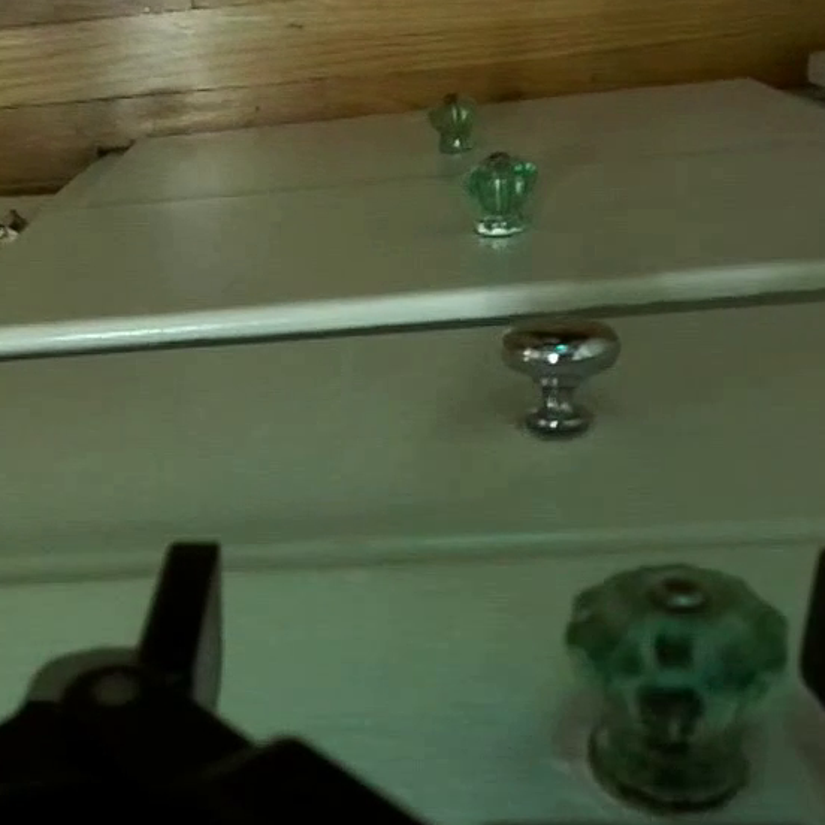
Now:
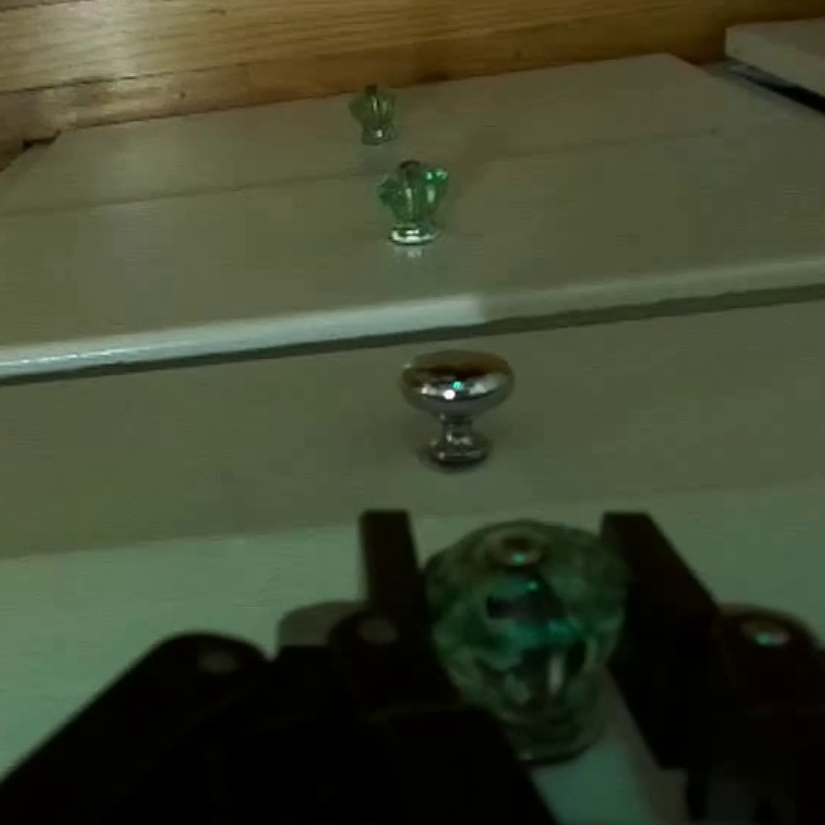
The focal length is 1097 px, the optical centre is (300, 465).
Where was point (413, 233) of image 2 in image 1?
[499, 226]
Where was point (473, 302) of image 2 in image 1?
[563, 290]
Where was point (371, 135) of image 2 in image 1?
[449, 144]
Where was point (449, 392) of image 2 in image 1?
[552, 355]
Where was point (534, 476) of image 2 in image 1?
[638, 446]
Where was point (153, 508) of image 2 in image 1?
[242, 467]
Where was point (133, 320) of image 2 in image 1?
[217, 299]
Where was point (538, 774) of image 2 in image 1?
moved
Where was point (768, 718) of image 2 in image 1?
on the gripper
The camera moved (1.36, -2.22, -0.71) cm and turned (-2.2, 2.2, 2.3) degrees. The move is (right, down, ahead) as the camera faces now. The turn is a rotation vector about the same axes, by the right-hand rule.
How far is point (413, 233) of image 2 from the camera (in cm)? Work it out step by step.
In image 1: (499, 226)
Lens distortion: small
Without the rotation = (499, 226) rotated by (2.2, -2.2, -2.3) degrees = (447, 176)
Shift in y = 176 - 233 = -57 px
Pixels from centre = 176 - 465 = -289 px
Depth = (focal length · move down - pixels from centre · move ahead) / shift = (1097 · (-2.22) - (-289) · (-0.71)) / (-57) = (-2435.34 - 205.19) / (-57) = -2640.53 / (-57) = 46.3 cm
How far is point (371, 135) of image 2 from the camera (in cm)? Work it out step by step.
In image 1: (449, 144)
Lens distortion: small
Without the rotation = (449, 144) rotated by (2.2, -2.2, -2.3) degrees = (394, 94)
Shift in y = 94 - 135 = -41 px
Pixels from centre = 94 - 465 = -371 px
Depth = (focal length · move down - pixels from centre · move ahead) / shift = (1097 · (-2.22) - (-371) · (-0.71)) / (-41) = (-2435.34 - 263.41) / (-41) = -2698.75 / (-41) = 65.8 cm
